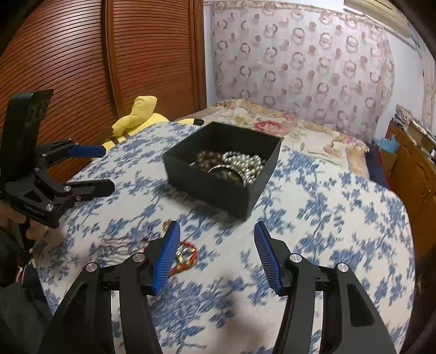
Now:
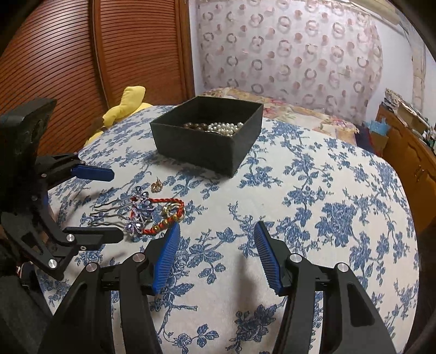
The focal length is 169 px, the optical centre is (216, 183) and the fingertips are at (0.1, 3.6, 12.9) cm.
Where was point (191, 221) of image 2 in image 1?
[204, 267]
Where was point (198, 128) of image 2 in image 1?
[212, 161]
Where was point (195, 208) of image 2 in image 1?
[207, 254]
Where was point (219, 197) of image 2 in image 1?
[232, 243]
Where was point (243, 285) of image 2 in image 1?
[249, 329]
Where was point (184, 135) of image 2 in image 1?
[199, 175]
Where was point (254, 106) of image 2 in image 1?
[273, 140]
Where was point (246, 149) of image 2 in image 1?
[261, 188]
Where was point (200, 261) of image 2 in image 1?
[211, 307]
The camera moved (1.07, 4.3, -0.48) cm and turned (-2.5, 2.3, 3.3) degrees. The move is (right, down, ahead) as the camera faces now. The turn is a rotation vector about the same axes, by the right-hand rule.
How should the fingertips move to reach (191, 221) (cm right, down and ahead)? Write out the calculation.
Match in image 1: (204, 267)
Lens distortion: too large to triangulate
Depth by eye: about 16.8 cm
Right of the camera = (x - centre x) * depth / focal length = (191 - 216) * 16.8 / 169 = -2.5 cm
Down from the camera = (y - centre y) * depth / focal length = (221 - 183) * 16.8 / 169 = 3.8 cm
From the fingertips = (right, down, depth) - fingertips = (-2.5, 3.8, 16.8) - (0.1, 3.6, 12.9) = (-2.6, 0.2, 3.9) cm
Is that point where the fingertips would close? no
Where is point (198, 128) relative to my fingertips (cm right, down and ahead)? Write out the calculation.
Match in image 1: (212, 161)
Lens distortion: too large to triangulate
Depth by eye: about 26.3 cm
Right of the camera: about -3.0 cm
Down from the camera: about -8.9 cm
From the fingertips = (right, down, depth) - fingertips = (-3.0, -8.9, 26.3) - (0.1, 3.6, 12.9) = (-3.1, -12.5, 13.4) cm
Is that point where the fingertips would close? no
